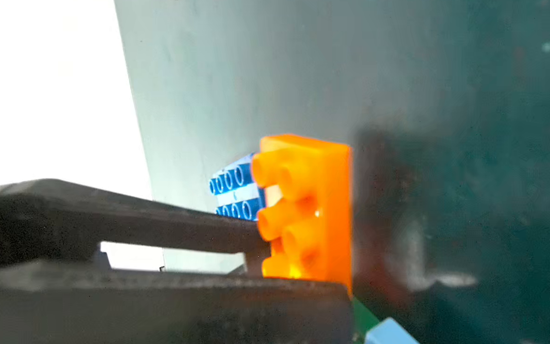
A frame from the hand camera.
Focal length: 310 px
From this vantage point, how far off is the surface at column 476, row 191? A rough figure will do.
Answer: 3 inches
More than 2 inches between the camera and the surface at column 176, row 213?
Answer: Yep
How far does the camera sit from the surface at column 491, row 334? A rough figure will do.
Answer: 3 inches
